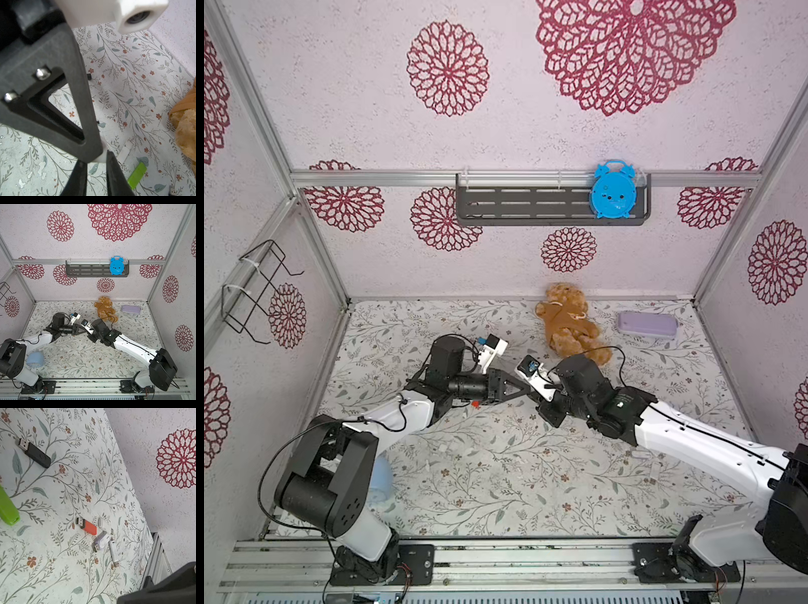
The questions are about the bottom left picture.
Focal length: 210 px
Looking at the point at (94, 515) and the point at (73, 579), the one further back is the point at (94, 515).
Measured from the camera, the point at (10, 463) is 0.316 m away.
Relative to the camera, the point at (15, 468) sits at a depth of 0.321 m.
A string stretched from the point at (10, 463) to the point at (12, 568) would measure 0.132 m.
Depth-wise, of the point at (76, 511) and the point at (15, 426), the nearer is the point at (15, 426).
